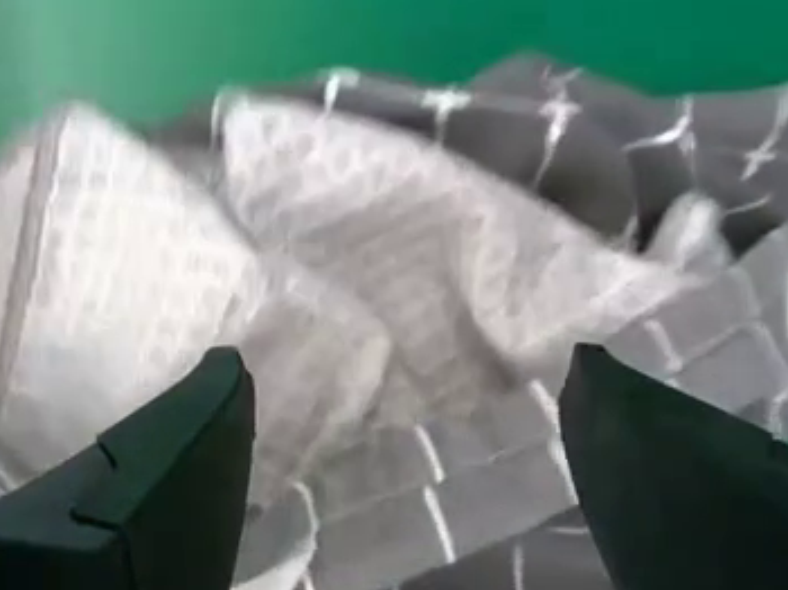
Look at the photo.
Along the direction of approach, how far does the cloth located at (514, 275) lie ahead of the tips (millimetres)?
~72mm

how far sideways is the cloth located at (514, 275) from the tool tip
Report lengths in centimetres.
3.3cm to the right

